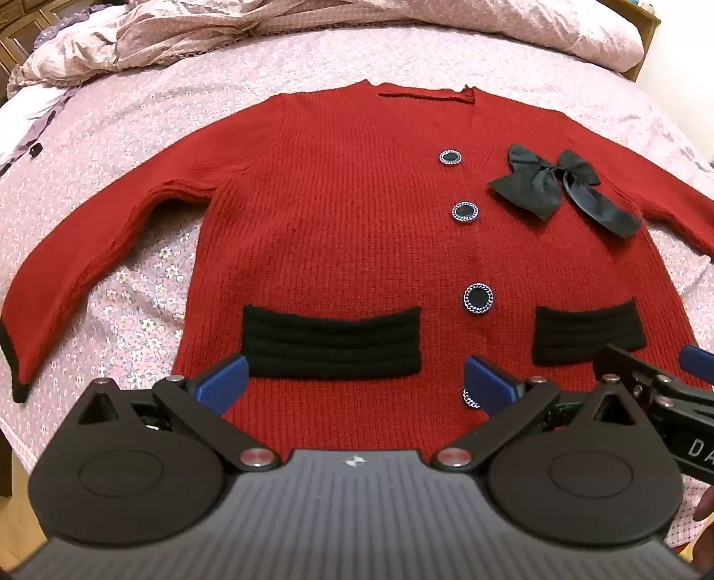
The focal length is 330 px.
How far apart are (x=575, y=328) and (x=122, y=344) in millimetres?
342

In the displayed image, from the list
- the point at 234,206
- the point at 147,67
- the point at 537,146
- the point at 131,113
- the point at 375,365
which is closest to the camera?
the point at 375,365

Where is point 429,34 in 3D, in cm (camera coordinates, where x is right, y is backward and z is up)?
(14.8, -53.3, 50.0)

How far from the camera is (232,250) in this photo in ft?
0.74

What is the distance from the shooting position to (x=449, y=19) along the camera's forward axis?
0.54 m

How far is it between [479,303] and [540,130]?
0.858 feet

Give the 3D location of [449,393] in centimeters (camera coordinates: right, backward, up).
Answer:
(6.4, -21.3, -7.8)

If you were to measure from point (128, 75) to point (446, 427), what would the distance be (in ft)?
2.79

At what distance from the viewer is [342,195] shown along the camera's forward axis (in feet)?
0.86

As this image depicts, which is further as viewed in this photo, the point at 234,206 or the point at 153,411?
the point at 234,206

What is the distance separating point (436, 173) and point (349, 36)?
449 mm

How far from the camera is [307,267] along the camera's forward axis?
228 millimetres

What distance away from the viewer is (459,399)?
21.2 centimetres

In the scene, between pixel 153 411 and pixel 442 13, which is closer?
pixel 153 411

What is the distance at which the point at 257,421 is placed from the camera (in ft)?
0.64

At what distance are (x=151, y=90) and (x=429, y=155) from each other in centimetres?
50.5

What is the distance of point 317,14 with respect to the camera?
1.669 feet

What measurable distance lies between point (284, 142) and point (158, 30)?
536 millimetres

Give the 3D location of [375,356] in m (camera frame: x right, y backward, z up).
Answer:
(0.012, -0.214, -0.050)

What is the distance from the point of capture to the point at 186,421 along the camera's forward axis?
2.65 inches

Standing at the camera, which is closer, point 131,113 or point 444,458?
point 444,458

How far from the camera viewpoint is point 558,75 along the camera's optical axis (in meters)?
0.47

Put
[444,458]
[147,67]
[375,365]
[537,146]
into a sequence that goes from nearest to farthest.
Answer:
[444,458], [375,365], [537,146], [147,67]
